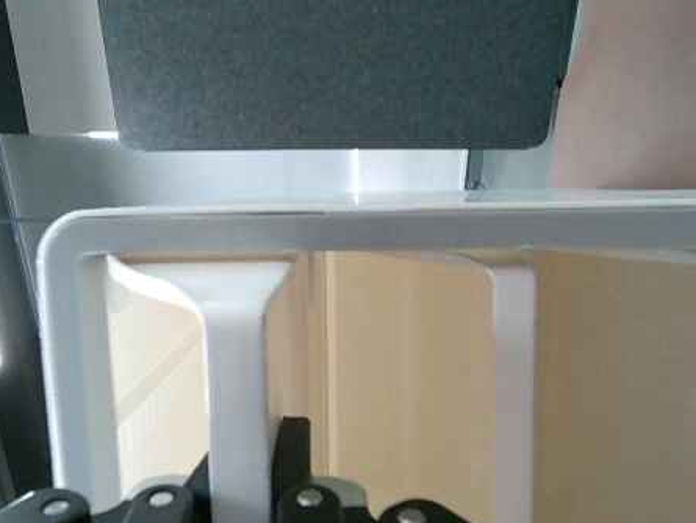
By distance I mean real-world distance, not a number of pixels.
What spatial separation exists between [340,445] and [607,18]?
15.24 inches

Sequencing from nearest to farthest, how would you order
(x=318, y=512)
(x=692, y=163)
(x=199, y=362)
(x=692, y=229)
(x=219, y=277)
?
(x=318, y=512)
(x=219, y=277)
(x=692, y=229)
(x=199, y=362)
(x=692, y=163)

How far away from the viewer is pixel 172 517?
111 mm

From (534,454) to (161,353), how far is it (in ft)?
0.456

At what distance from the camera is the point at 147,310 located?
0.724ft

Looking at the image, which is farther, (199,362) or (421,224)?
(199,362)

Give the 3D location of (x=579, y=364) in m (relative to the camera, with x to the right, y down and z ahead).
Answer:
(0.087, 0.039, 0.237)

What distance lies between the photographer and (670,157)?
0.398 m

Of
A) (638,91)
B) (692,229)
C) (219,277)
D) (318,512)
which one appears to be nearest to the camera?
(318,512)

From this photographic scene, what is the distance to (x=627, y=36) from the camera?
1.487ft

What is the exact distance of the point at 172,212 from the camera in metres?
0.169

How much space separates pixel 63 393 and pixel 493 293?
0.427 ft

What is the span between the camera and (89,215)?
0.549ft

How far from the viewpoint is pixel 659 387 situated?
0.223 metres

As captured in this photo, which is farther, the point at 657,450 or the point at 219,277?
the point at 657,450

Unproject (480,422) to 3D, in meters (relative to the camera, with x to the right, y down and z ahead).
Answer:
(0.041, 0.050, 0.196)

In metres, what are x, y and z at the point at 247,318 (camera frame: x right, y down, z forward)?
(-0.020, 0.011, 0.121)

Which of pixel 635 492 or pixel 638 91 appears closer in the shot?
pixel 635 492

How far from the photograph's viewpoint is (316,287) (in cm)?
35.6

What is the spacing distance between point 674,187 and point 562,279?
0.704ft

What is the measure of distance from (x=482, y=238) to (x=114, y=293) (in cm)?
11.6

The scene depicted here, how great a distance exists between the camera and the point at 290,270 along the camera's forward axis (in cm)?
16.6

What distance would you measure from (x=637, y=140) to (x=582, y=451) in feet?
0.902
